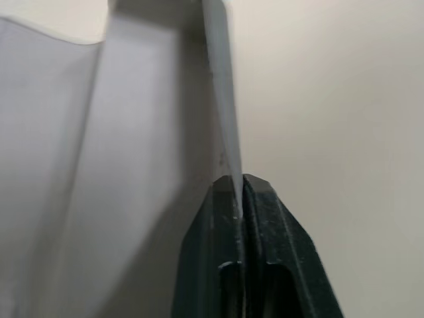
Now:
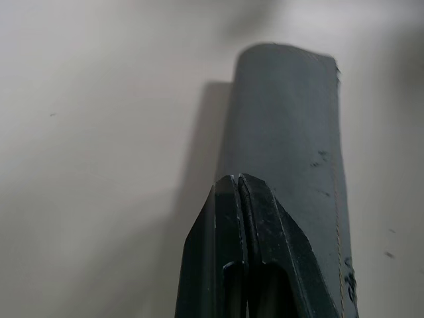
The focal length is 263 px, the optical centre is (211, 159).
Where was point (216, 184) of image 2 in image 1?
on the gripper
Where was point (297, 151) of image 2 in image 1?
out of view
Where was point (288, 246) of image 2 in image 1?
on the gripper
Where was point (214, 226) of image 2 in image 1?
on the gripper
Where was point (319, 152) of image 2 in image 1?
out of view
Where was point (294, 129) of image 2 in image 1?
out of view
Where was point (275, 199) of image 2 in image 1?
on the gripper
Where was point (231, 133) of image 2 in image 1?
out of view
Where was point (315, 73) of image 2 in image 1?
out of view
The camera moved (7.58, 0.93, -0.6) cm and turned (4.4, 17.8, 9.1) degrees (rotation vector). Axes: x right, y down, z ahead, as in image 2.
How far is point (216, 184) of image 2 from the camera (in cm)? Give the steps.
In image 1: it moves with the camera, so can't triangulate
Depth ~ 8.4 cm
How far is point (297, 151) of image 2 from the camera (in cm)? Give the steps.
In image 1: out of view, so can't triangulate
Depth ~ 11.0 cm
